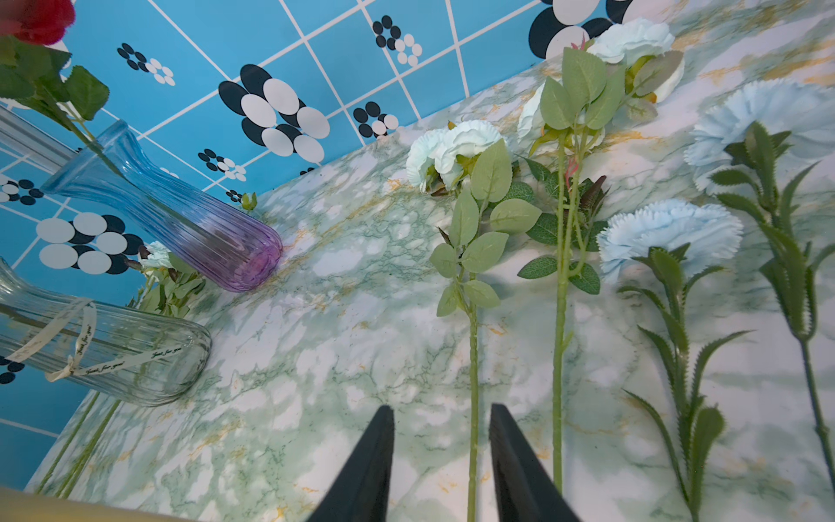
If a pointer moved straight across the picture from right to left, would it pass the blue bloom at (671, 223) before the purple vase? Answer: Yes.
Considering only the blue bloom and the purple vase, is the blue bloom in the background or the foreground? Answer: The foreground.
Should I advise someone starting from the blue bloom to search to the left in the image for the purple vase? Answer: Yes.
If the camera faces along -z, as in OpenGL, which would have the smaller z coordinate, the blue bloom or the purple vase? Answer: The purple vase.
